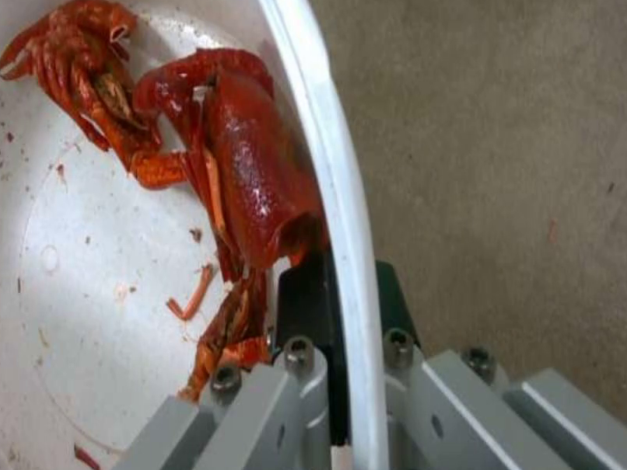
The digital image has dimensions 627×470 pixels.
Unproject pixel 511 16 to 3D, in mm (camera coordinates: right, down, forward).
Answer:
(329, -273, 635)

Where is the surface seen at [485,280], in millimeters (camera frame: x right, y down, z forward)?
(308, 60, 692)

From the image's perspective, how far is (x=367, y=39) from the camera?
0.723 m

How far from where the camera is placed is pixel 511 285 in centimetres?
67.8

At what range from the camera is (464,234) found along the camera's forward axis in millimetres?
696

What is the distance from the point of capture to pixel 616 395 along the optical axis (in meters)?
0.642

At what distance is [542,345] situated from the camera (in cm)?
67.1

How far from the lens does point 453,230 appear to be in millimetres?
703

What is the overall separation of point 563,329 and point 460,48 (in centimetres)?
39.9

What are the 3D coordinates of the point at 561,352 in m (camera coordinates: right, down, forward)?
(0.420, 0.149, 0.660)

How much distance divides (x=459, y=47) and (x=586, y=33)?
18.4 centimetres

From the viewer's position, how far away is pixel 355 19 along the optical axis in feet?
2.384

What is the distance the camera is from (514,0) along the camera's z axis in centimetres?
63.1

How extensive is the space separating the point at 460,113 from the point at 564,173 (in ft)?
0.589

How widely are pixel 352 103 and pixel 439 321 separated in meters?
0.355

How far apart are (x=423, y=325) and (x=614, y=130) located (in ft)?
1.269

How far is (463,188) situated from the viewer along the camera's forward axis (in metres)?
0.689

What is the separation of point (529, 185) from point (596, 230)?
0.361 ft
